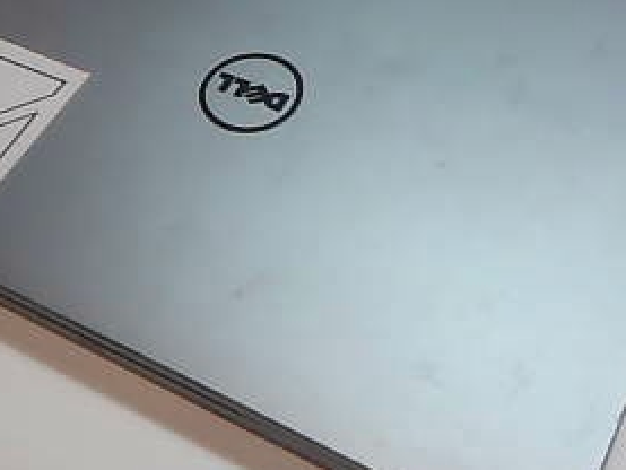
[request] Say the depth of the spot at pixel (175, 360).
[reply] 33.1 centimetres
[request] Say the depth of the spot at pixel (335, 68).
[reply] 39.5 centimetres
[request] Say the depth of the spot at pixel (93, 62).
[reply] 40.6 centimetres
[request] Say the depth of the spot at pixel (270, 349).
[reply] 33.1 centimetres
[request] Say the depth of the spot at pixel (482, 337).
[reply] 33.0 centimetres
[request] Say the depth of the spot at pixel (179, 213).
[reply] 36.2 centimetres
[request] How far from the camera would you say the spot at pixel (154, 369) is?
[reply] 33.3 centimetres
[request] How far apart are the spot at pixel (335, 68) and the spot at pixel (154, 369) in real space, point to point?
[reply] 13.8 centimetres
